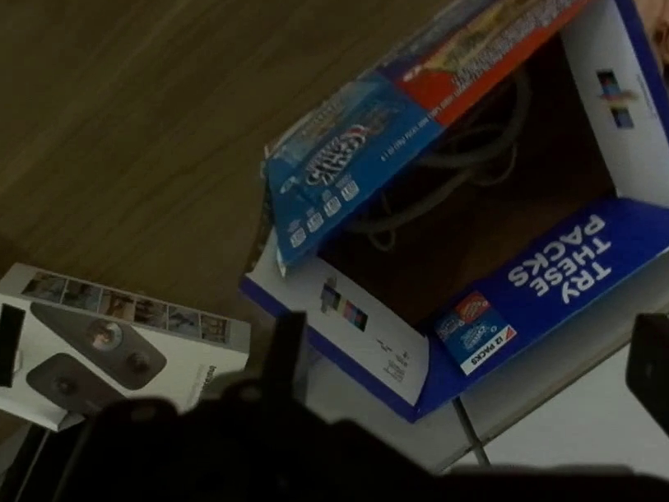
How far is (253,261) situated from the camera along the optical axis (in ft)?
1.25

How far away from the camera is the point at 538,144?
1.865 ft

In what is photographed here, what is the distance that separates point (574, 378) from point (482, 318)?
75mm

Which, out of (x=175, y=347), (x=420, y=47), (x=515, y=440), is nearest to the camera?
(x=515, y=440)

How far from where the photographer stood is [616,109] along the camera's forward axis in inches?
15.12

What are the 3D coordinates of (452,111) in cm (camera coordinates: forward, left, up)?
(33.4, -6.6, 7.8)

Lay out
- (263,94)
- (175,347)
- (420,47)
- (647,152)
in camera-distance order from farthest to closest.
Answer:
(175,347) → (263,94) → (420,47) → (647,152)

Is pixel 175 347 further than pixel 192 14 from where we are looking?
Yes

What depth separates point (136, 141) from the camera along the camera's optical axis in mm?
551

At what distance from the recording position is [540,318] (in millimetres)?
407

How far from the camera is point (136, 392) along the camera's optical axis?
0.60 m

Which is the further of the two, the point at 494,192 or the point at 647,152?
the point at 494,192

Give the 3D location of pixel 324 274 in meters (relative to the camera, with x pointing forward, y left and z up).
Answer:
(0.415, 0.007, -0.016)

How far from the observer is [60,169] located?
55.7cm

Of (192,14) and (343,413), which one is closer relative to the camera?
(192,14)

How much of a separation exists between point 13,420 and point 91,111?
36.9 cm

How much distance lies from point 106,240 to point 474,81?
0.40 meters

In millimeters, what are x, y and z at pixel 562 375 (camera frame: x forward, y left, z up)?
(425, -163, -89)

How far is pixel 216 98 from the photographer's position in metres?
0.54

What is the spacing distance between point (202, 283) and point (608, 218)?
0.39m

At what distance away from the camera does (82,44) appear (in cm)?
51.1

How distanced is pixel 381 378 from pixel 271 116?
10.54 inches

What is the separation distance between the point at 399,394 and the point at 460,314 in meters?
0.08
